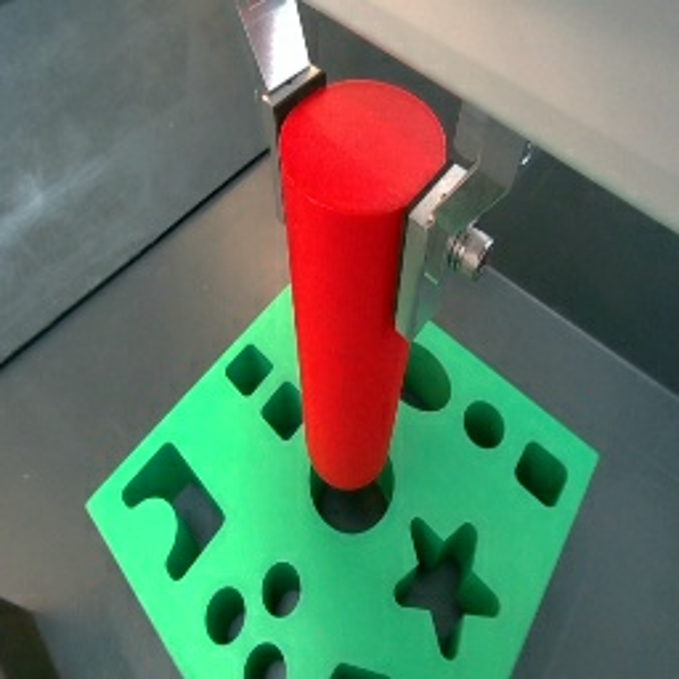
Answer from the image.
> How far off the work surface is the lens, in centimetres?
29.0
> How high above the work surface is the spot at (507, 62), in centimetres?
25.6
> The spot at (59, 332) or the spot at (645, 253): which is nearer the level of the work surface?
spot at (59, 332)
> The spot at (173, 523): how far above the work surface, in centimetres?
4.9
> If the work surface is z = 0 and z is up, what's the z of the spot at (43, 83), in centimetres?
10.4
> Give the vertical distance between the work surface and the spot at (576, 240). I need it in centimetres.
5.9
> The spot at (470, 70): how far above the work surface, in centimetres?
25.3
